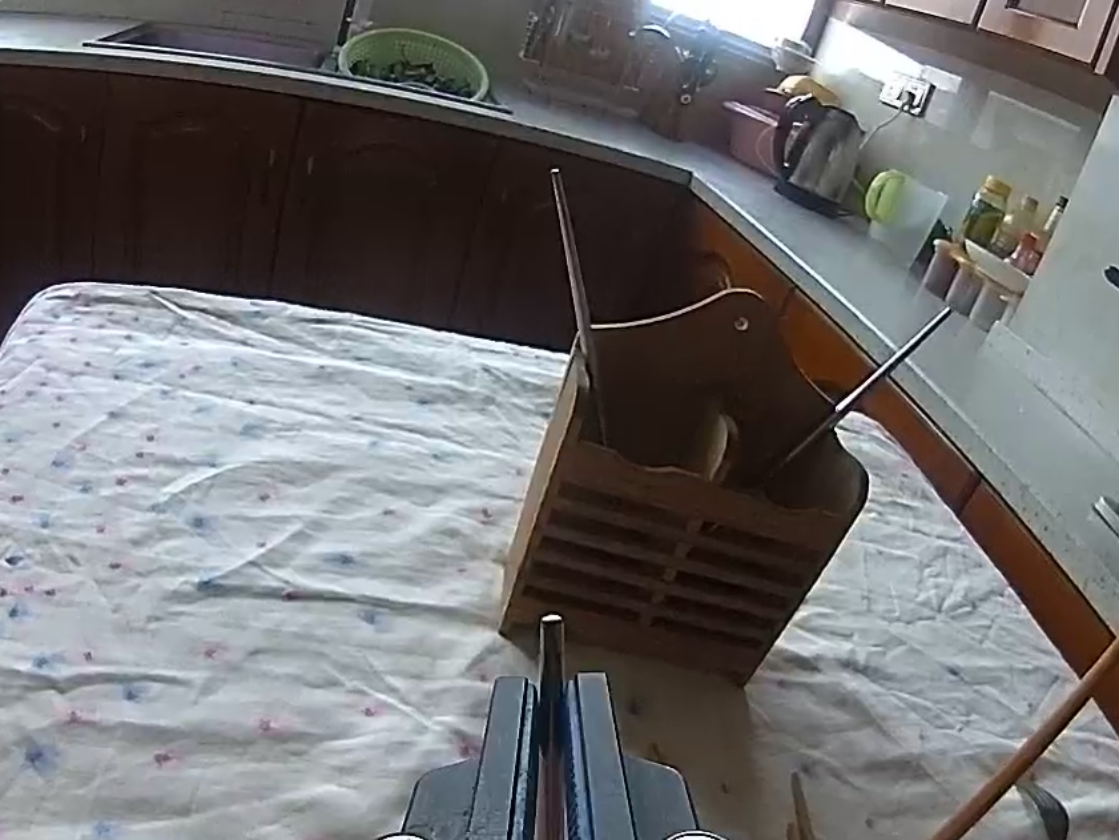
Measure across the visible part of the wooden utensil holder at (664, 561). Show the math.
Real size ≈ 19.0 cm
Opposite edges: (649, 656), (754, 292)
Size in pixels = √((754 − 649)² + (656 − 292)²) = 379 px
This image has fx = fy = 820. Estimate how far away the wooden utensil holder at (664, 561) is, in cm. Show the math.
Distance = focal length × real size / size in pixels = 820 × 19.0 / 379 = 41.1 cm
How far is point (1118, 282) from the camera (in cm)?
71.9
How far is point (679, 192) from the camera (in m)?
1.449
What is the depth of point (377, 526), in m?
0.446
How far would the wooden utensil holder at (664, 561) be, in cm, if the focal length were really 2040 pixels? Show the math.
Distance = focal length × real size / size in pixels = 2040 × 19.0 / 379 = 102.3 cm
